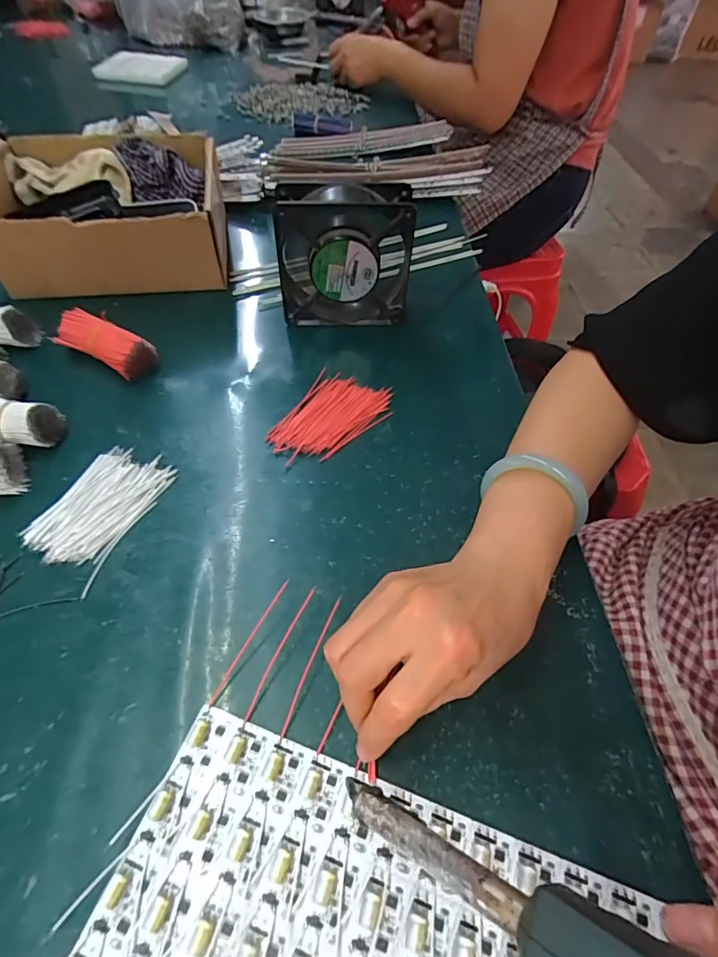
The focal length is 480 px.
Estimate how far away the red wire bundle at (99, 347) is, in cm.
43.4
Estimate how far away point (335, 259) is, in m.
0.423
